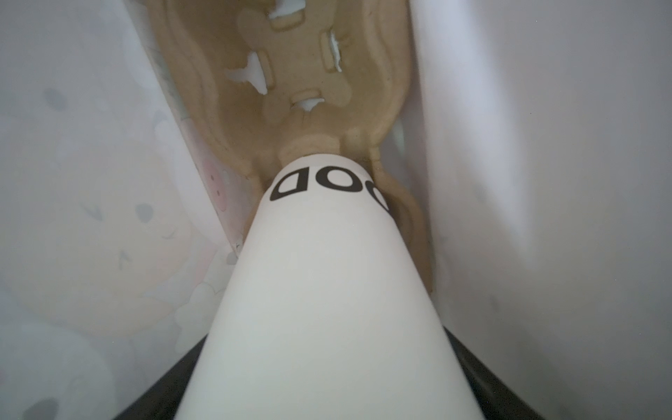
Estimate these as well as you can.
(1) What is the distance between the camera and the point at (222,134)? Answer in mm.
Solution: 106 mm
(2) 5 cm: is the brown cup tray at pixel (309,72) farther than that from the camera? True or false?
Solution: true
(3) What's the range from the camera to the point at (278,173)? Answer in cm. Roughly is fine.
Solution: 12 cm
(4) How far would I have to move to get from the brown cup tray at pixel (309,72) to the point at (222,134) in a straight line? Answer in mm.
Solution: 53 mm
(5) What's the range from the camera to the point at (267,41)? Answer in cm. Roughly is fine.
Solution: 12 cm
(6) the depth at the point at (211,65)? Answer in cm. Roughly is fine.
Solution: 10 cm
